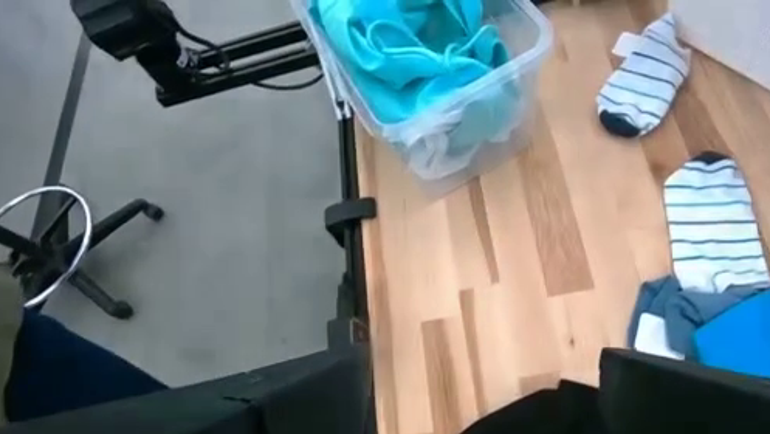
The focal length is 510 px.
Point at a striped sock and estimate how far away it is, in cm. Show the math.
Pixel: (639, 92)
Endpoints: (625, 61), (672, 96)
Apparent size = √((672 - 625)² + (96 - 61)²) = 59 px
Actual size ≈ 6.7 cm
Depth = focal length × actual size / apparent size = 510 × 6.7 / 59 = 57.9 cm
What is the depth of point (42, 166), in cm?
205.4
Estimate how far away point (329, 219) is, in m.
0.590
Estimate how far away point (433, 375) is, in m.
0.497
